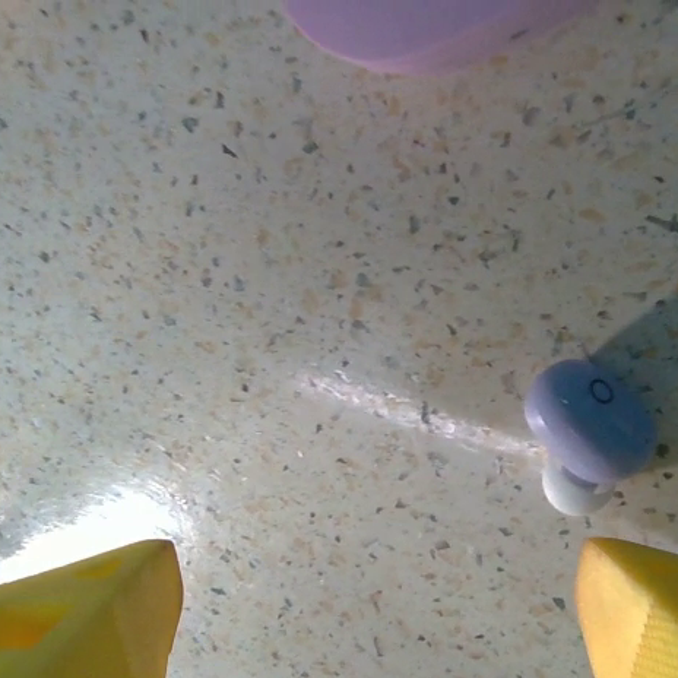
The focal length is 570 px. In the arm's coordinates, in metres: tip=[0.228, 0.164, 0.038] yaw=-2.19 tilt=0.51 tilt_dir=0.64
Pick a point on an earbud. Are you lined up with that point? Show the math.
Earbud: at (595, 430)
Spot straight below the gripper: (447, 482)
Gap right in the picture ≈ 0.028 m
Gap up in the picture ≈ 0.023 m
Picture right, in the arm's axes = (cos(yaw), sin(yaw)) = (cos(-2.19), sin(-2.19)) = (-0.580, -0.814)
Picture up, in the arm's axes = (-sin(yaw), cos(yaw)) = (0.814, -0.580)
Move = gap right * picture right + gap up * picture up = 0.028 * (-0.580, -0.814) + 0.023 * (0.814, -0.580) = (0.002, -0.036) m
Target = tip + move = (0.228, 0.164) + (0.002, -0.036) = (0.230, 0.128) m
Distance to move = sqrt(0.002^2 + (-0.036)^2) = 0.036 m
Lined up (within 0.02 m)? 0.036 >= 0.02, so no
